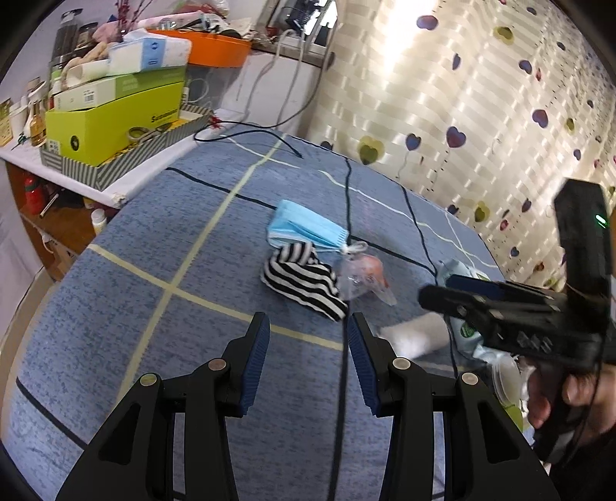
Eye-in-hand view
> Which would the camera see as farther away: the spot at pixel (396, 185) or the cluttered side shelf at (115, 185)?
It would be the spot at pixel (396, 185).
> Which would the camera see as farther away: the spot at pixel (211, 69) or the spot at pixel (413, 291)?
It would be the spot at pixel (211, 69).
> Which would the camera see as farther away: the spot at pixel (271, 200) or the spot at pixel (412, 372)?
It would be the spot at pixel (271, 200).
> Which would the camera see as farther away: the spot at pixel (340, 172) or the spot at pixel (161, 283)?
It would be the spot at pixel (340, 172).
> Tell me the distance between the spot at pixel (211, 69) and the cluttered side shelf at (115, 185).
I'd say 15.0 inches.
